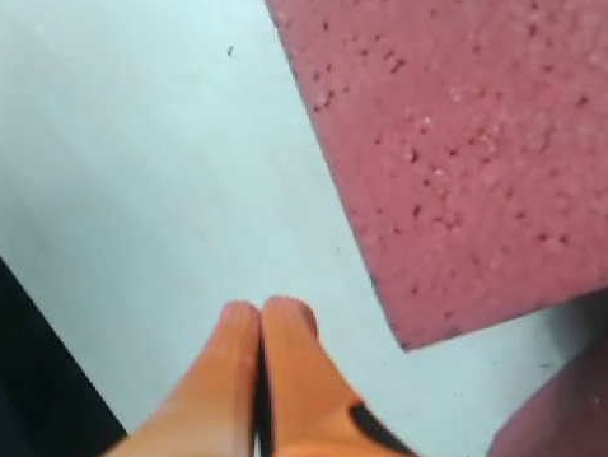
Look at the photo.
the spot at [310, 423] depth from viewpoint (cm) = 7.8
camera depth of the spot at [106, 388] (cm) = 29.6
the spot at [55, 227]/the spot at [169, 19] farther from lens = spot at [55, 227]
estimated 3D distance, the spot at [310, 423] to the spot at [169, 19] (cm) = 21.2
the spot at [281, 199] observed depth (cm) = 24.3
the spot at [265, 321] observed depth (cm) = 10.5
